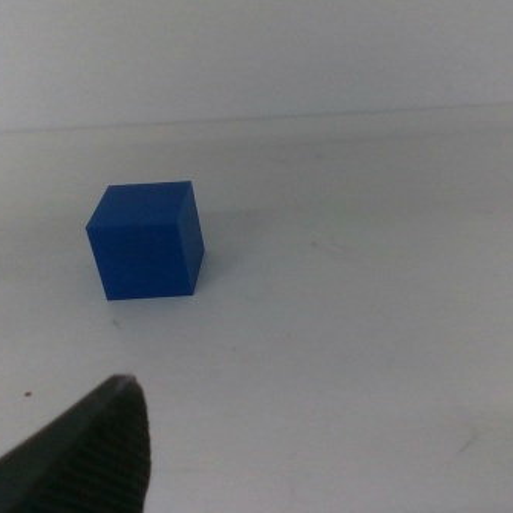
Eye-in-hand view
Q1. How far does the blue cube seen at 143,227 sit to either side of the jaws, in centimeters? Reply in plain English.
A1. The side-to-side move that centers the gripper on the blue cube seen at 143,227 is 10.6 cm left.

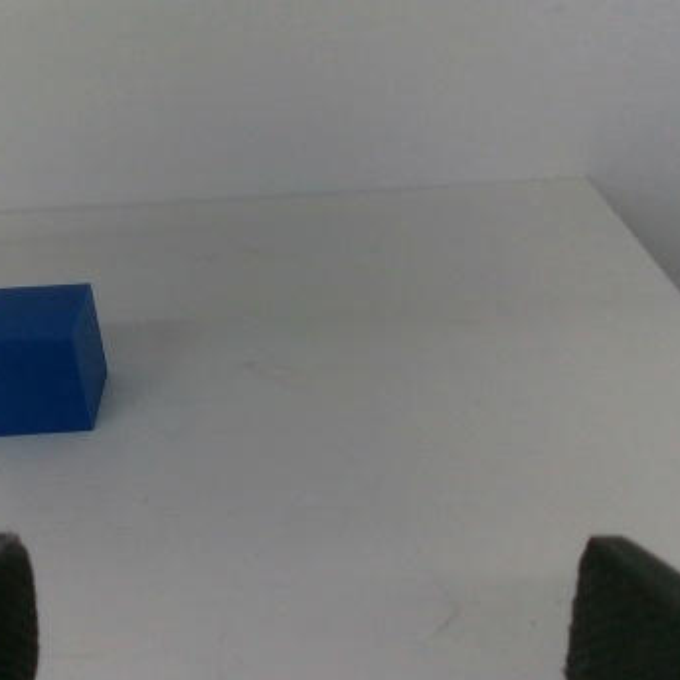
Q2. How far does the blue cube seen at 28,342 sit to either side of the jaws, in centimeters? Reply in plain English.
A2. The side-to-side move that centers the gripper on the blue cube seen at 28,342 is 10.6 cm left.

